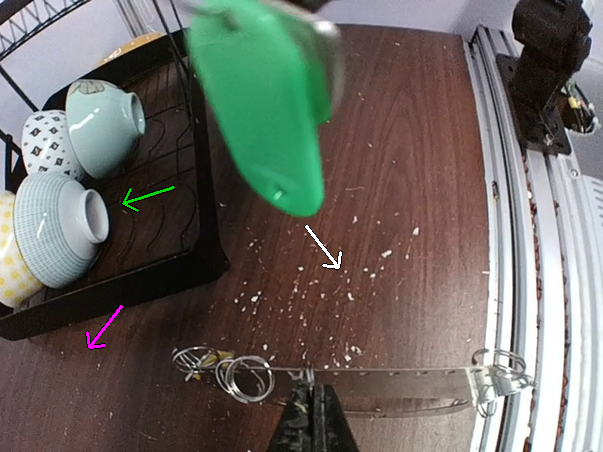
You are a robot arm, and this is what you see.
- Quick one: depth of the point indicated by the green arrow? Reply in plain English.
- That's 12.1 inches.
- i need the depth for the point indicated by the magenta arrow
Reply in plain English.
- Its depth is about 9.5 inches.
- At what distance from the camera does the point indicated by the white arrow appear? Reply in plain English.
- Estimated at 9.9 inches.
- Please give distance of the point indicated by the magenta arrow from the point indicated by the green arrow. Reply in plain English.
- I get 6.2 inches.
